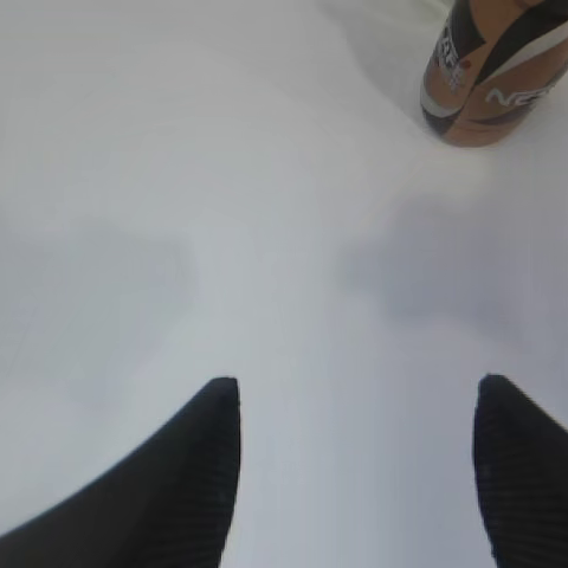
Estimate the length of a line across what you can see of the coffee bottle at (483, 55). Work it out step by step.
Actual size ≈ 5.4 cm
Opposite edges: (440, 38), (553, 84)
Size in the image = √((553 − 440)² + (84 − 38)²) = 122 px
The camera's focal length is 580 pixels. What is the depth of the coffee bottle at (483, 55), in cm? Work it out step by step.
Depth = focal length × actual size ÷ size in the image = 580 × 5.4 ÷ 122 = 25.7 cm
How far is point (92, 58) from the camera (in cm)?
31.4
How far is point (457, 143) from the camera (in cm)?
31.7
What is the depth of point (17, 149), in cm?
30.2
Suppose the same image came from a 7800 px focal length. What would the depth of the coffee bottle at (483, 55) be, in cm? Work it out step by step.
Depth = focal length × actual size ÷ size in the image = 7800 × 5.4 ÷ 122 = 345.2 cm
